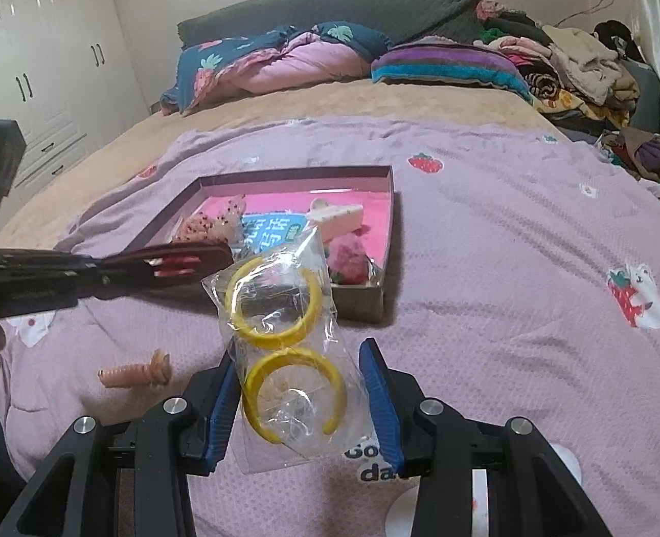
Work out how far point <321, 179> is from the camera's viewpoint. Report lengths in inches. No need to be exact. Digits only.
17
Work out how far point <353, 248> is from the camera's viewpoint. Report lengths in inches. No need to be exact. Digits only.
11
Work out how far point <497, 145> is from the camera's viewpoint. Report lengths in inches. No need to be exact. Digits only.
20
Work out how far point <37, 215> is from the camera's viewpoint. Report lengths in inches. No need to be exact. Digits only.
27
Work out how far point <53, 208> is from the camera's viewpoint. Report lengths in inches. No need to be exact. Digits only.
27
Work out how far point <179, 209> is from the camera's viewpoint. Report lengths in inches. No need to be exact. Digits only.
17
